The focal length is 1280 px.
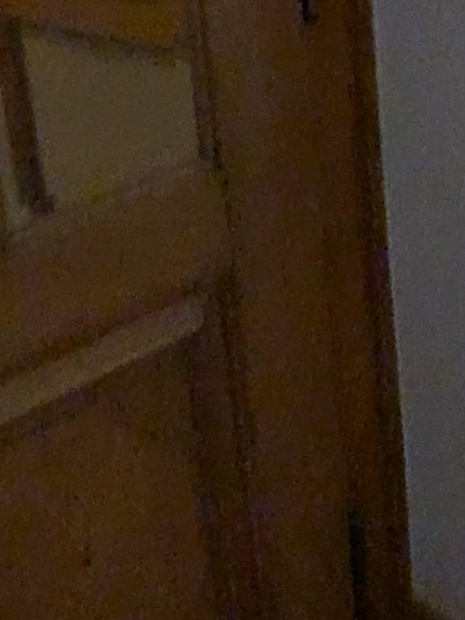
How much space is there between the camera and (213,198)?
1684mm

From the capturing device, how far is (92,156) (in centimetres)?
342

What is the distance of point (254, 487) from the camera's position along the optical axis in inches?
74.8

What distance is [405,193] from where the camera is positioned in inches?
73.0

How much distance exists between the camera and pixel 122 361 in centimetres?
167

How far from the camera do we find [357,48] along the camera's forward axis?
179 cm

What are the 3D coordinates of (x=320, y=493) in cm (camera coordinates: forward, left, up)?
(200, -13, -27)

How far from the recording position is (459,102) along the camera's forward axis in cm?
171

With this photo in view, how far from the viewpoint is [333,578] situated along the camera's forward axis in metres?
2.09

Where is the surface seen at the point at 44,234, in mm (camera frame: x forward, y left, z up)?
(1549, 230, 90)

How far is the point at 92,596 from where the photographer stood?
1.76 meters
